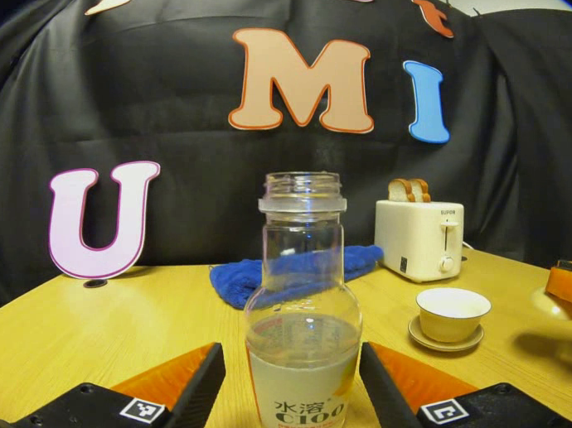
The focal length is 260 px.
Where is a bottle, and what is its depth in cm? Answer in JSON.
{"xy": [300, 311], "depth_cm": 10.5}
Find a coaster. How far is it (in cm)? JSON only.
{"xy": [422, 338], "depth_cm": 23.4}
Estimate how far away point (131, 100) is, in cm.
45.4
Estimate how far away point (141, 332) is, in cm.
27.3
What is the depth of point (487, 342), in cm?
21.9
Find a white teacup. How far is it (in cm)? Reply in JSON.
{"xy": [455, 307], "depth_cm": 23.9}
